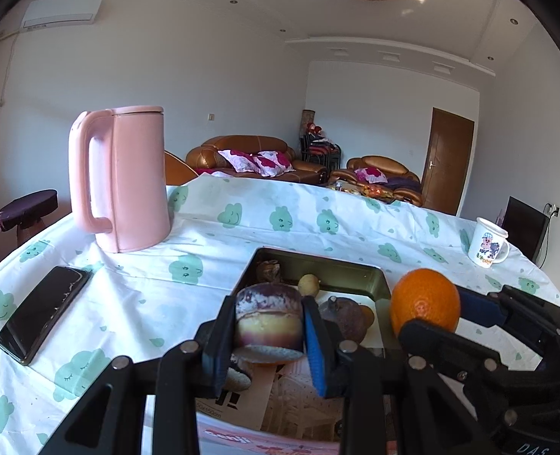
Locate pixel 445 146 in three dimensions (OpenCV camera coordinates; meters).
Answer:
(3.075, -1.554, 3.330)

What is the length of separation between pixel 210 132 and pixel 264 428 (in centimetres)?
310.0

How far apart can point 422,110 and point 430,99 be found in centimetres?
32.4

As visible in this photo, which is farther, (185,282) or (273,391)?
(185,282)

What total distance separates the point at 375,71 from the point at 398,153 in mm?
1741

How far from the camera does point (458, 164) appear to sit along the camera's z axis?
129.18 inches

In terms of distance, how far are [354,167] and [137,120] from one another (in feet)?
13.32

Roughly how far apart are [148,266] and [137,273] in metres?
0.02

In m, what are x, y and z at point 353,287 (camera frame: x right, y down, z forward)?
(0.091, 0.072, 0.269)

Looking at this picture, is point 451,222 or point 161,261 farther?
point 451,222

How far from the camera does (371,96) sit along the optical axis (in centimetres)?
377.2

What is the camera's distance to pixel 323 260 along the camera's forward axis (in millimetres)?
260

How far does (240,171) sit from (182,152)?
31.11 inches

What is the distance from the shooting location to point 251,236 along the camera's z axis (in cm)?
38.7

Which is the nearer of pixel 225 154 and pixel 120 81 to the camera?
pixel 120 81

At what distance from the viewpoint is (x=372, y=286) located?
25.9 centimetres

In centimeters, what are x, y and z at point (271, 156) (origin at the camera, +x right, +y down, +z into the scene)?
(-11.4, -96.8, 308.9)

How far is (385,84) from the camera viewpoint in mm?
3548

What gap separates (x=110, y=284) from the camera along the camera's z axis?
21.2cm

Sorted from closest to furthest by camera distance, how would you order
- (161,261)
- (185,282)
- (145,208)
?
(185,282) < (161,261) < (145,208)

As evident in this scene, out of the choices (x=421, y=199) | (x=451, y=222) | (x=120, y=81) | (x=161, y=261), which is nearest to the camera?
(x=161, y=261)

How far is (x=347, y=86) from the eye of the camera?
12.932ft

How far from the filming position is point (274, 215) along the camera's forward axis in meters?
0.45
